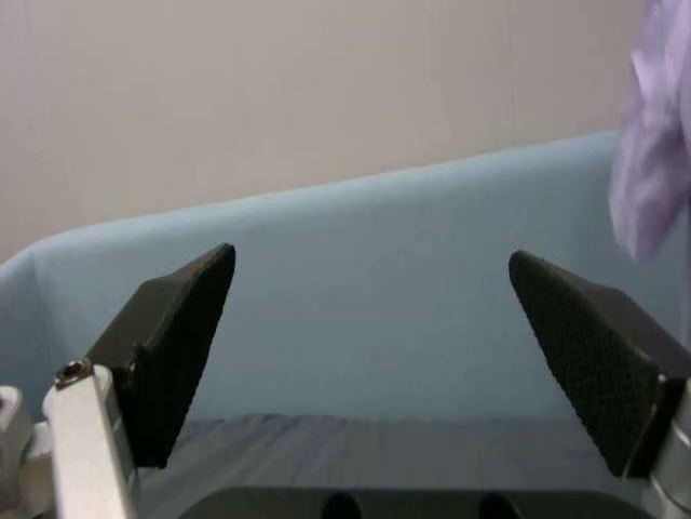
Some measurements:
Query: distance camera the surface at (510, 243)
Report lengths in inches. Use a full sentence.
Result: The surface at (510, 243) is at a depth of 25.2 inches.
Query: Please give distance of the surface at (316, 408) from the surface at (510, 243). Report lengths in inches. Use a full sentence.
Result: The estimated distance from the surface at (510, 243) to the surface at (316, 408) is 18.1 inches.
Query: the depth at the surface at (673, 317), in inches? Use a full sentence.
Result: The camera sees the surface at (673, 317) at a depth of 23.8 inches.
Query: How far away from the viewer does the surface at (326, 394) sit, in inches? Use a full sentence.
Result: The surface at (326, 394) appears at a camera distance of 29.6 inches.
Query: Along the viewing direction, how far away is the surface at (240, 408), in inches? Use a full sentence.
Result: The surface at (240, 408) has a depth from the camera of 31.2 inches.
